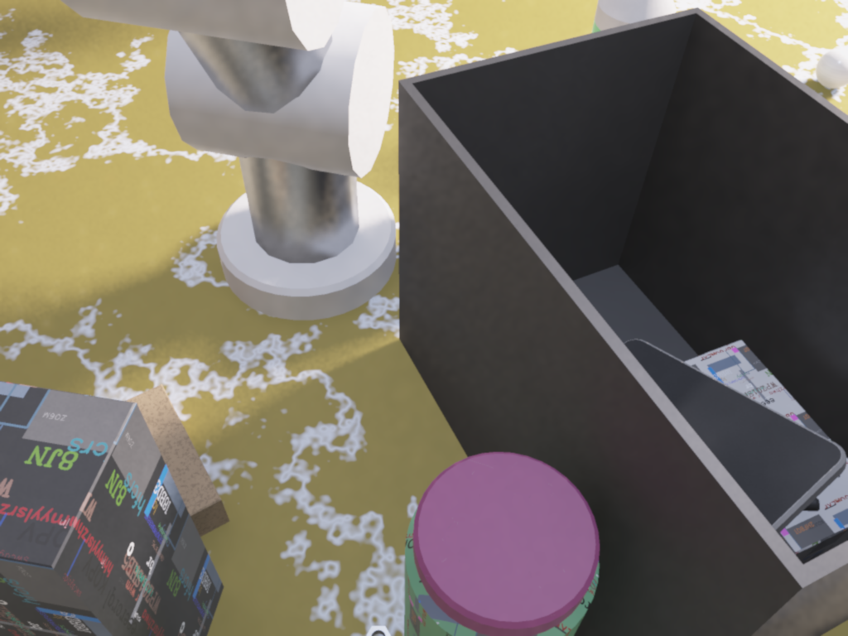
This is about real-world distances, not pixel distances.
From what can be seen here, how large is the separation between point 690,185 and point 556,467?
0.242 m

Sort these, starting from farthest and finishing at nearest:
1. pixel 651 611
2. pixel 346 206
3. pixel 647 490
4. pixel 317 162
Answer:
pixel 346 206 → pixel 317 162 → pixel 651 611 → pixel 647 490

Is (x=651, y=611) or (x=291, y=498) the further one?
(x=291, y=498)

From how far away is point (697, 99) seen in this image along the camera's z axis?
48.0 centimetres

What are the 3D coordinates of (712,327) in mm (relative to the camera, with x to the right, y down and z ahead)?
(205, 7, 538)

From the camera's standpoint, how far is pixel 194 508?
447mm

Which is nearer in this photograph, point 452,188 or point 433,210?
point 452,188

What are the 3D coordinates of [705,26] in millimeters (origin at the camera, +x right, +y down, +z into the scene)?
(169, -175, 454)

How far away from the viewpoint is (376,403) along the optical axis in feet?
1.750

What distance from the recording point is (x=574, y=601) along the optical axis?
0.295 metres

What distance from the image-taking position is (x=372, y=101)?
493mm

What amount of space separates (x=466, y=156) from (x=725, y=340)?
0.270 meters

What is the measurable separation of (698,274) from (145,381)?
399 mm

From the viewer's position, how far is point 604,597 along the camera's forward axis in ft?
1.222

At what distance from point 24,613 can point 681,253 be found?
0.451 m

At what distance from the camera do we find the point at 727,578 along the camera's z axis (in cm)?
26.7

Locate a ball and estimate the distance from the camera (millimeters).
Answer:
(833,69), 777 millimeters

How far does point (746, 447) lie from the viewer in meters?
0.387
